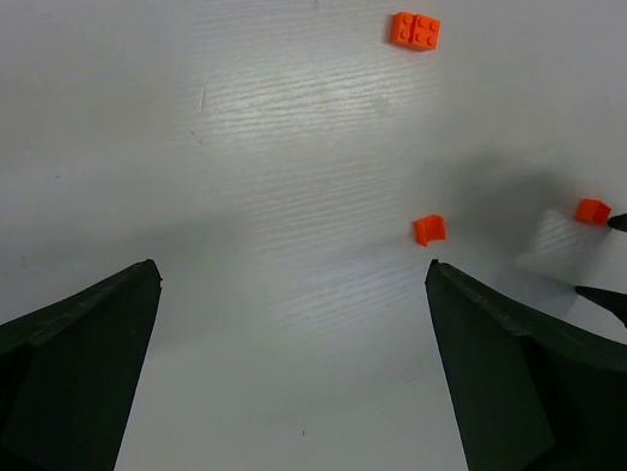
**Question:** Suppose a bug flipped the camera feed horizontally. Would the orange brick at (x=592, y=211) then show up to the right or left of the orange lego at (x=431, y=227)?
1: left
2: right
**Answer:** 1: left

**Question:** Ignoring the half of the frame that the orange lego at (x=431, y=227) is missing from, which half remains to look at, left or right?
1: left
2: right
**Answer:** 2: right

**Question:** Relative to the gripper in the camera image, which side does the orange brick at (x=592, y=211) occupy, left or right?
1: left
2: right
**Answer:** 2: right

